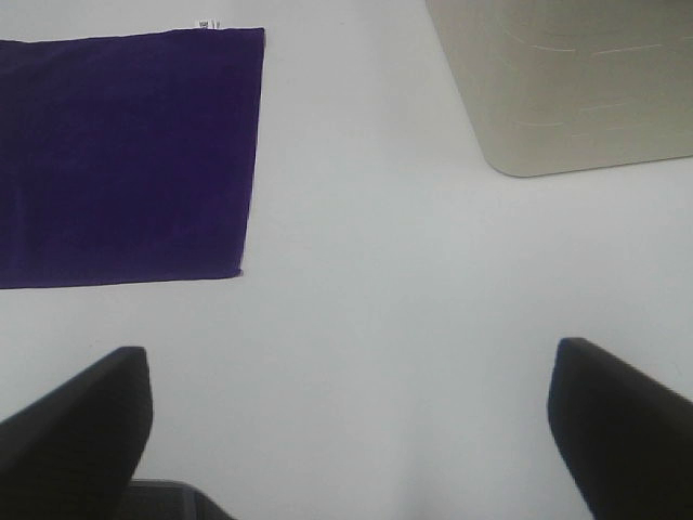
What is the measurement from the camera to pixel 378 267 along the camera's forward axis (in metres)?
0.387

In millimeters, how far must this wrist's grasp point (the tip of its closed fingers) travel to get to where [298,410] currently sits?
223

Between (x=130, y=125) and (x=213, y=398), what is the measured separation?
0.264 meters

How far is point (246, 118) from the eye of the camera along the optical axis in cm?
47.5

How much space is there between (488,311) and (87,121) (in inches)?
14.74

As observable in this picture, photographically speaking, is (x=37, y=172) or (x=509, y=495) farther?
(x=37, y=172)

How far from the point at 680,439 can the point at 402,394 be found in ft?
0.857

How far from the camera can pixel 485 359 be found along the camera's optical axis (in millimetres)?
342

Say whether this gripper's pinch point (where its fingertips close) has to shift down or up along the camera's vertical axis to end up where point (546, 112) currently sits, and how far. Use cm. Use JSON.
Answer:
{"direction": "up", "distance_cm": 11.8}

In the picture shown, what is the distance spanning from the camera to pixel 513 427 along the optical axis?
316 millimetres

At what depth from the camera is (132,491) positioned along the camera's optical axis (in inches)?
12.08

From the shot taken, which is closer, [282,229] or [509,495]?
[509,495]

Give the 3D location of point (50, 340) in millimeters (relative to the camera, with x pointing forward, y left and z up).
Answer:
(368, 199, -67)

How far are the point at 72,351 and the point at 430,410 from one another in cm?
23.6

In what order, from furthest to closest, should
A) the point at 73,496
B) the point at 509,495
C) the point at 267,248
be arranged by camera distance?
1. the point at 267,248
2. the point at 509,495
3. the point at 73,496

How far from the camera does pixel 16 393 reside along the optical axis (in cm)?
34.7

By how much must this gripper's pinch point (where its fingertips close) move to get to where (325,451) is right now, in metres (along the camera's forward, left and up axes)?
(0.194, 0.013, -0.090)

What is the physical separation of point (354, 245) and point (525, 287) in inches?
4.84

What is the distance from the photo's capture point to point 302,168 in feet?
1.466

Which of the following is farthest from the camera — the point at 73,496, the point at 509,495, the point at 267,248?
the point at 267,248

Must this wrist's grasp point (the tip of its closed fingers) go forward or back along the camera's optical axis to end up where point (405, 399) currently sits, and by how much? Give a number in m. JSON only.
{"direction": "forward", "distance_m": 0.210}

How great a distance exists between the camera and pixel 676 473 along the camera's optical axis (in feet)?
0.260

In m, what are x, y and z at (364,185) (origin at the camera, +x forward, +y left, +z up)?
(0.432, -0.014, 0.045)

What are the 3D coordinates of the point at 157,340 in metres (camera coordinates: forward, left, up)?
(0.363, 0.126, -0.066)

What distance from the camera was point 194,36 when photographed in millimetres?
539

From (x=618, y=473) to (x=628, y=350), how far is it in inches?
10.87
